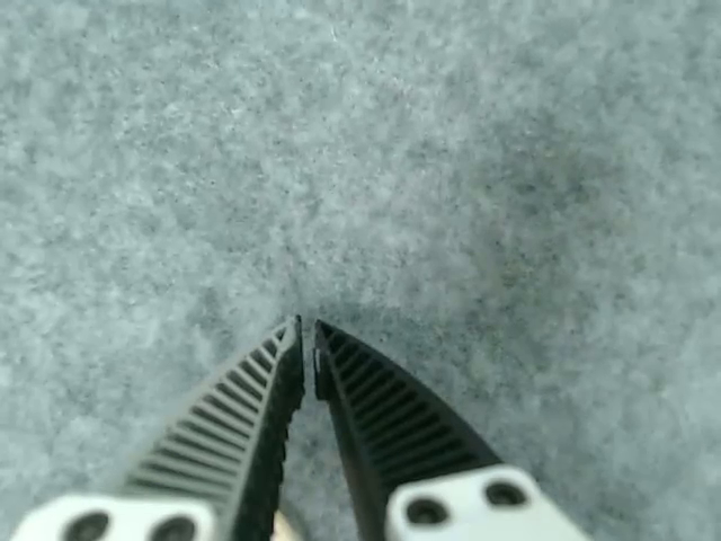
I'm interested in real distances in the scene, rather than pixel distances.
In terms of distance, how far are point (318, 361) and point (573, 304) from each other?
0.238 feet

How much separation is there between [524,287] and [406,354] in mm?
37

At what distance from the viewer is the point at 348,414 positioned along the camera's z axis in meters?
0.095

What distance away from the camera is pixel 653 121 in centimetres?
14.1

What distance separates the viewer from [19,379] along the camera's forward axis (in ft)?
0.399

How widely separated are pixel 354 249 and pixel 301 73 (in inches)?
1.81

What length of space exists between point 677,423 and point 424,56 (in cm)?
12.3

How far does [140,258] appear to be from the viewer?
0.124 m

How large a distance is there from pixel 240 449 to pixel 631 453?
0.372ft

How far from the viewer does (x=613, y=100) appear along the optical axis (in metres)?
0.139

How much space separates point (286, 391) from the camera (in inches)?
4.30

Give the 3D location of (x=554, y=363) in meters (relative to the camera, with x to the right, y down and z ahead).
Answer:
(0.053, 0.025, 0.139)

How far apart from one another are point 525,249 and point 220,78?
0.294 feet

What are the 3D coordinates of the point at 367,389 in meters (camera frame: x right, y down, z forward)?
(0.002, 0.023, 0.101)

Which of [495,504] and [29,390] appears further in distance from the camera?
[29,390]

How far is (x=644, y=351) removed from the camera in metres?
0.142

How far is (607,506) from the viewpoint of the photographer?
14.2cm

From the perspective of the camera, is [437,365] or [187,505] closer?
[187,505]

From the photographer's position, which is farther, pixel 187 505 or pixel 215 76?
pixel 215 76

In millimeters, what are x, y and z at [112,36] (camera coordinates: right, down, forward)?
(-59, -56, 122)

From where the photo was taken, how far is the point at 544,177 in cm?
13.7
